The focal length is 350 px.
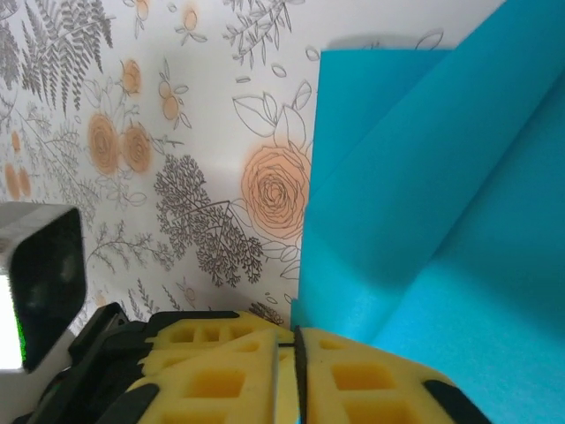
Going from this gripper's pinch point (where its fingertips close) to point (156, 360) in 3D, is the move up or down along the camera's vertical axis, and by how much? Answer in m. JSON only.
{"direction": "down", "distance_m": 0.019}

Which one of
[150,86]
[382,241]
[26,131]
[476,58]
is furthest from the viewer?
[26,131]

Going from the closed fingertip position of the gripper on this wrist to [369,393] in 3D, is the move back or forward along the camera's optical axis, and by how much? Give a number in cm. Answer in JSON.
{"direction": "back", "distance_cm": 3.4}

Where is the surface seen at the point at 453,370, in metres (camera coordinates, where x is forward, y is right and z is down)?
(0.110, 0.054, 0.051)

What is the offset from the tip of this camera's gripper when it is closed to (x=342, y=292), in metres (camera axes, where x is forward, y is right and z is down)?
(0.031, 0.020, -0.006)

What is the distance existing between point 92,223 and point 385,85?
0.782 feet

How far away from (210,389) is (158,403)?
1.6 cm

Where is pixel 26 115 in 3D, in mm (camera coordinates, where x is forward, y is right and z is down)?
(299, -227, -85)

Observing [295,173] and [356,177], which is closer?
[356,177]

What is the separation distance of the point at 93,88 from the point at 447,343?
0.790 feet

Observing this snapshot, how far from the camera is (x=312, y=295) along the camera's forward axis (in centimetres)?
13.8

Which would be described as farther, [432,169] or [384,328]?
[384,328]

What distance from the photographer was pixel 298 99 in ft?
0.42

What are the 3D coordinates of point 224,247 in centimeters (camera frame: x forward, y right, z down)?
(17.0, -3.0, 1.8)

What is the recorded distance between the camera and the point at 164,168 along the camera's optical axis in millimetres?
189

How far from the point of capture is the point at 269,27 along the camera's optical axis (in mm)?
130

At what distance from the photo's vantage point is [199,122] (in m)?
0.16

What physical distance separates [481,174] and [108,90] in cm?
21.0

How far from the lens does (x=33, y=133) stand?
29.7cm

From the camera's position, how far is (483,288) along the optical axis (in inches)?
3.91

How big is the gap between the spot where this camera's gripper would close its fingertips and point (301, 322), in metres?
0.05

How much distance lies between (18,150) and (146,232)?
21.9 centimetres

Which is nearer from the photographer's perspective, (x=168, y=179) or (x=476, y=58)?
(x=476, y=58)

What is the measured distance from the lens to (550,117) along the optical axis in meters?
0.08

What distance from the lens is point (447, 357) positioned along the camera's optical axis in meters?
0.11

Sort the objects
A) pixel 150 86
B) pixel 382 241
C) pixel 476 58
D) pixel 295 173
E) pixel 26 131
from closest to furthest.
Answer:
pixel 476 58
pixel 382 241
pixel 295 173
pixel 150 86
pixel 26 131
